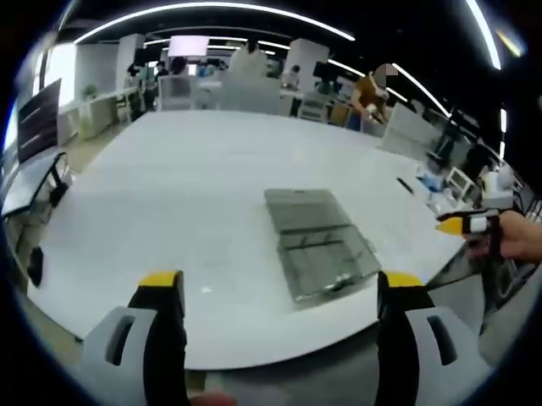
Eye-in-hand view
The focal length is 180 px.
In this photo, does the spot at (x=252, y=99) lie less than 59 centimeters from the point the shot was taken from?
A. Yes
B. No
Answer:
B.
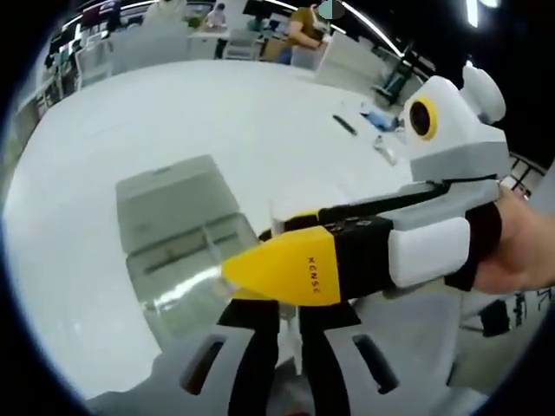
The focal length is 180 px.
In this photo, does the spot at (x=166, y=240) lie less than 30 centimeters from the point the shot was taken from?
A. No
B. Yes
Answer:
B.
